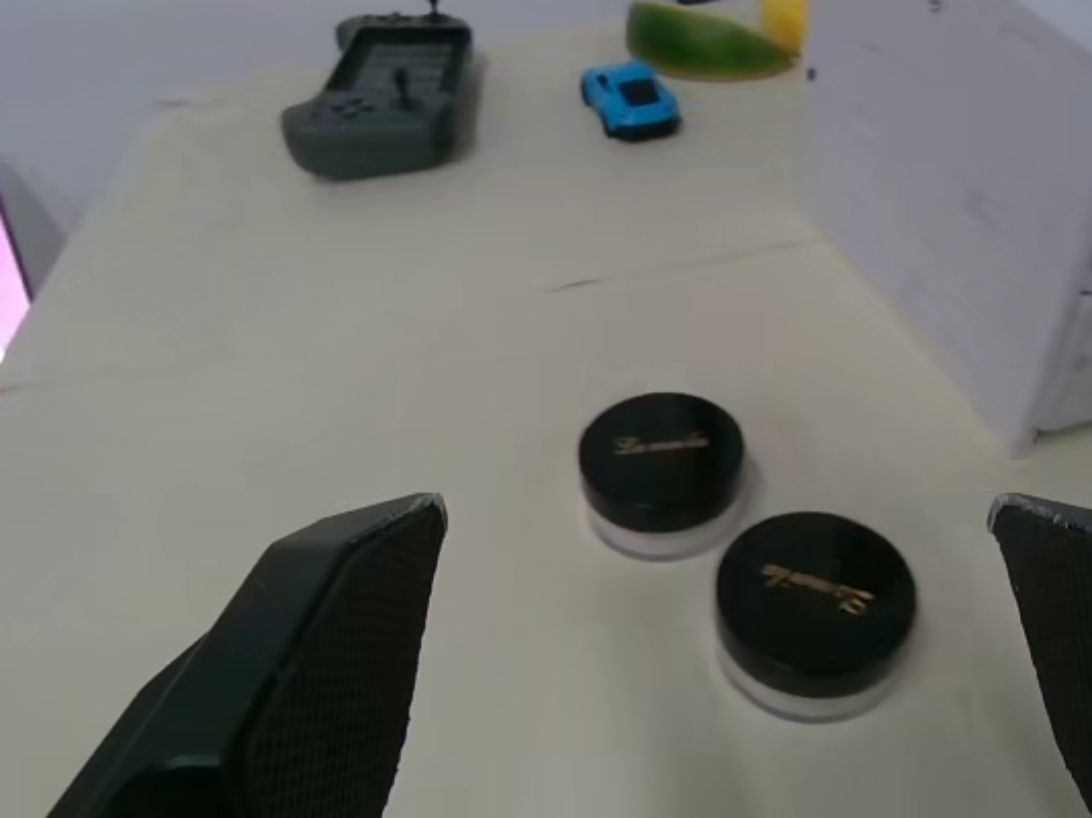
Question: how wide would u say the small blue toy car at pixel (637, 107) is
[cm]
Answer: 5.0 cm or so.

